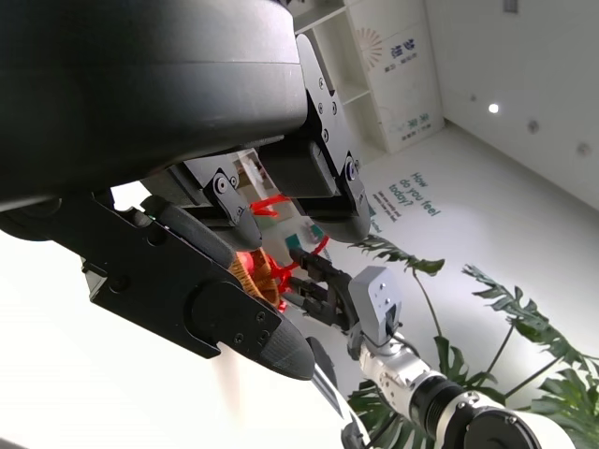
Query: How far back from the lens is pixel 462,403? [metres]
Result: roughly 0.41m
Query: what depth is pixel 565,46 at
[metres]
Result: roughly 2.37m
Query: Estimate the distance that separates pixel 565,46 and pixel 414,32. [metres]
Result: roughly 1.59m
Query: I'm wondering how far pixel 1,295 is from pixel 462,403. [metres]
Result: roughly 0.44m
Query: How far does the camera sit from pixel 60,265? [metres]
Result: roughly 0.31m
